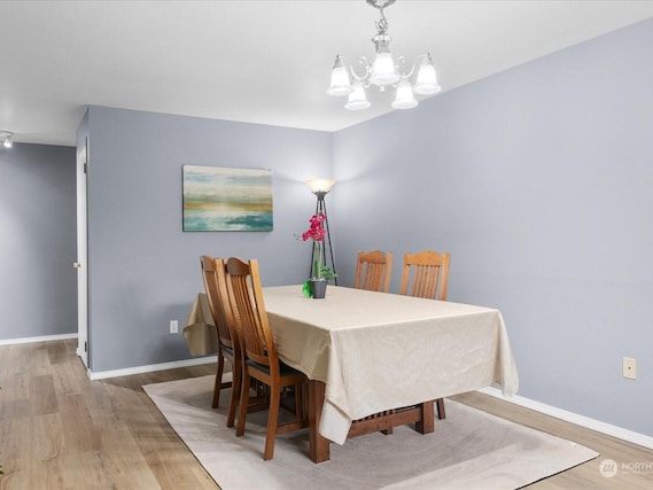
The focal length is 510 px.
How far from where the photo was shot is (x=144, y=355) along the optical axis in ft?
14.8

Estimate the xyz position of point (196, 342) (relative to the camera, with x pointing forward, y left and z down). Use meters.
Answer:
(3.74, 0.95, 0.71)

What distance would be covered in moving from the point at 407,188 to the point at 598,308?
190 centimetres

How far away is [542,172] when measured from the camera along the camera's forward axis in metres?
3.32

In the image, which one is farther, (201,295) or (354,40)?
(201,295)

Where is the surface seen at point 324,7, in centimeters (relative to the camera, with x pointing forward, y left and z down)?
(253, 1, -118)

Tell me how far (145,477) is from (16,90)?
3023 mm

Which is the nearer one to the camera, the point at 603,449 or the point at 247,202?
the point at 603,449

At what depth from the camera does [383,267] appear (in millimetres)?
3734

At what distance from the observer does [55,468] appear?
2.56 meters

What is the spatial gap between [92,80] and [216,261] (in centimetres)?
178

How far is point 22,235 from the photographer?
226 inches

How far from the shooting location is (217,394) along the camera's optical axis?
344 cm

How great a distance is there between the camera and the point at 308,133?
5.39 metres

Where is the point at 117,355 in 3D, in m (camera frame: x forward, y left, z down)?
(4.40, 1.80, 0.95)

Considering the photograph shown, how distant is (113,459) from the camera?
266 centimetres

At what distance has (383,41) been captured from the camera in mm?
2363

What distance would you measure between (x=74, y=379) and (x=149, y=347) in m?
0.64

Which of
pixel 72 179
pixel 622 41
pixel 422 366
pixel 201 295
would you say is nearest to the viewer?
pixel 422 366

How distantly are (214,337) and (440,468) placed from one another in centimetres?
192

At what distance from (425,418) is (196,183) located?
296 cm

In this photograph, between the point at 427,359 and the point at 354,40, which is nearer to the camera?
the point at 427,359

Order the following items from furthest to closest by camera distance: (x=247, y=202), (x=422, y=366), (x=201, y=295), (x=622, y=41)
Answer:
(x=247, y=202) > (x=201, y=295) > (x=622, y=41) > (x=422, y=366)
